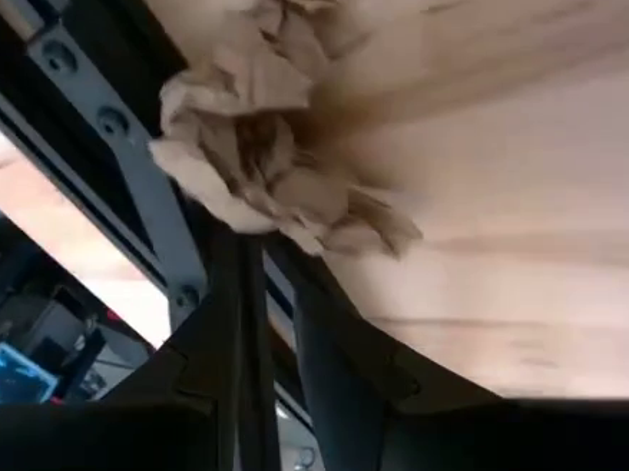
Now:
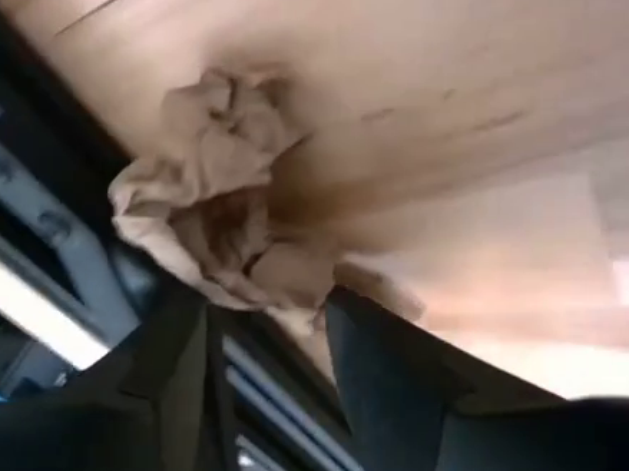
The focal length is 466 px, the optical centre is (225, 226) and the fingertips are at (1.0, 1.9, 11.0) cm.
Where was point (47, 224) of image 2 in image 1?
[106, 119]
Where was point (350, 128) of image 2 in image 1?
[410, 23]
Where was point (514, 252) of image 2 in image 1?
[560, 164]
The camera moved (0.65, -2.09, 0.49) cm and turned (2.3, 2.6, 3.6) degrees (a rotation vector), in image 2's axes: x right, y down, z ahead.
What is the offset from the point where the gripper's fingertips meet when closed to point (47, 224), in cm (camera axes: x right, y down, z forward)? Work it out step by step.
Match in image 1: (106, 119)
Lens distortion: small
With the camera's turn undone = (106, 119) rotated by (-2.3, -2.6, -3.6) degrees = (78, 146)
Shift in y = 146 - 224 = -78 px
Pixels from centre = 146 - 226 = -80 px
Depth = (focal length * move down - pixels from centre * move ahead) / shift = (466 * (-2.09) - (-80) * 0.49) / (-78) = (-973.94 - (-39.2)) / (-78) = -934.74 / (-78) = 12.0 cm
Right of the camera = (x - centre x) * depth / focal length = (47 - 225) * 12.0 / 466 = -4.6 cm
Down from the camera = (y - centre y) * depth / focal length = (224 - 226) * 12.0 / 466 = -0.1 cm
Offset = (right, down, depth) - fingertips = (-4.6, -0.1, 12.0) - (1.0, 1.9, 11.0) = (-5.6, -2.0, 1.0) cm
Would the fingertips close on that exact spot? no
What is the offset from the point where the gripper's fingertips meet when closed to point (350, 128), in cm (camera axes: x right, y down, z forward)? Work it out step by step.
Match in image 1: (410, 23)
Lens distortion: small
With the camera's turn undone = (410, 23) rotated by (-2.3, -2.6, -3.6) degrees = (371, 38)
Shift in y = 38 - 128 = -90 px
Pixels from centre = 38 - 226 = -188 px
Depth = (focal length * move down - pixels from centre * move ahead) / shift = (466 * (-2.09) - (-188) * 0.49) / (-90) = (-973.94 - (-92.12)) / (-90) = -881.82 / (-90) = 9.8 cm
Right of the camera = (x - centre x) * depth / focal length = (350 - 225) * 9.8 / 466 = 2.6 cm
Down from the camera = (y - centre y) * depth / focal length = (128 - 226) * 9.8 / 466 = -2.1 cm
Offset = (right, down, depth) - fingertips = (2.6, -2.1, 9.8) - (1.0, 1.9, 11.0) = (1.6, -4.0, -1.2) cm
Would the fingertips close on that exact spot? no
